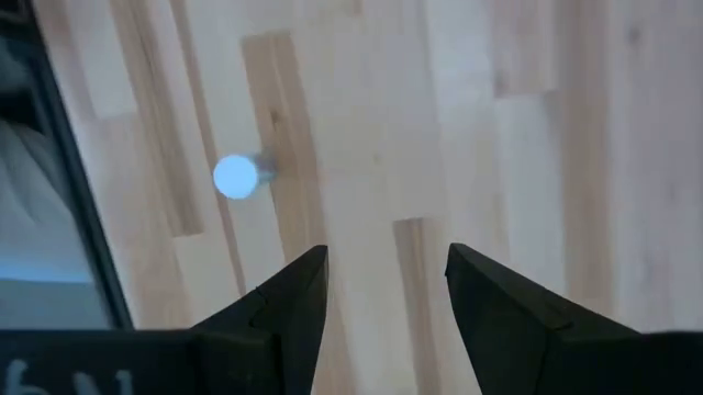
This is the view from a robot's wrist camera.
Operator: closer to camera: the spot at x=524, y=70 or the spot at x=554, y=315?
Robot: the spot at x=554, y=315
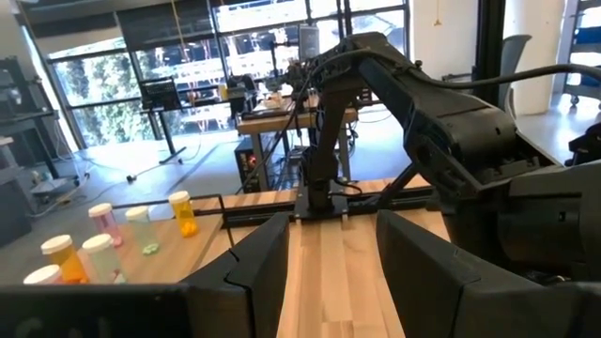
Operator: closer to camera: the spot at x=129, y=139 or the spot at x=306, y=244?
Robot: the spot at x=306, y=244
